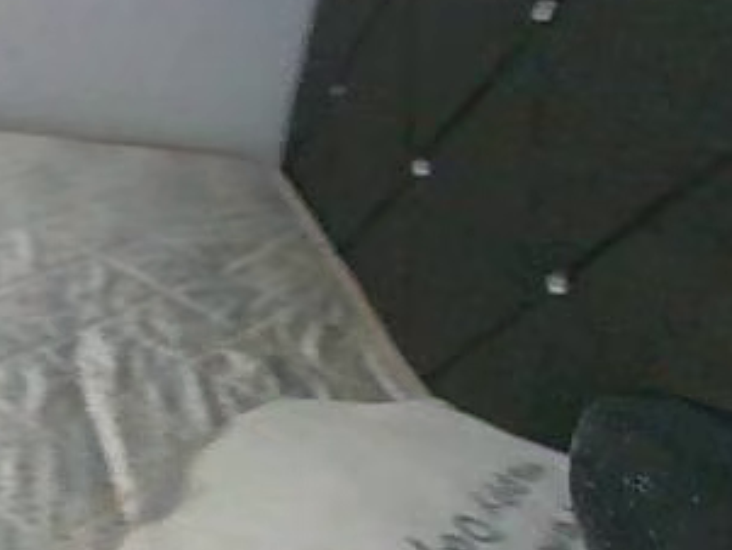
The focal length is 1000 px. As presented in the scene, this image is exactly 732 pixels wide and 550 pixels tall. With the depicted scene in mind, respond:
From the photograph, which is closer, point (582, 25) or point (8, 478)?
point (8, 478)

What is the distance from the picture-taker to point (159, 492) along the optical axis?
28.72 inches

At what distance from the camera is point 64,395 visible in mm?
801

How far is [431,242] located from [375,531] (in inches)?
20.95

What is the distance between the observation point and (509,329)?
852 mm

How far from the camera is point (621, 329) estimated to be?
2.387ft

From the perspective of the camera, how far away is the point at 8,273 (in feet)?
3.110

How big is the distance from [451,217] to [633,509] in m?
0.869

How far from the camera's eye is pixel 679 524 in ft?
0.291

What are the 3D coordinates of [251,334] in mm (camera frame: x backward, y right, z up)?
(-981, -115, -60)

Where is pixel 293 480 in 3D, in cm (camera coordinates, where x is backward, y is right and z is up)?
(-52.9, -4.0, -11.1)

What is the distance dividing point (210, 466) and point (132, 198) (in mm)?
671

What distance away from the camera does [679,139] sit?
699mm

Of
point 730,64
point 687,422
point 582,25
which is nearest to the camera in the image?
point 687,422

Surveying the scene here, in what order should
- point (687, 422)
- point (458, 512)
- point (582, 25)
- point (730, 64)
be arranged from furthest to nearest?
point (582, 25) → point (730, 64) → point (458, 512) → point (687, 422)

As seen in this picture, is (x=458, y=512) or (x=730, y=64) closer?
(x=458, y=512)

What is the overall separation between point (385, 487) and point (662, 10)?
0.403 metres

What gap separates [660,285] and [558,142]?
171 millimetres

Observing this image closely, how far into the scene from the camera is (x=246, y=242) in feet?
3.797

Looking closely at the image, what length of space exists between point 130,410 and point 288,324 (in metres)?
0.242

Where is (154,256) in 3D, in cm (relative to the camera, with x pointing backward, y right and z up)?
(-106.6, -23.2, 2.0)

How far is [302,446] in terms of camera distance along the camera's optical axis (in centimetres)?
58.1
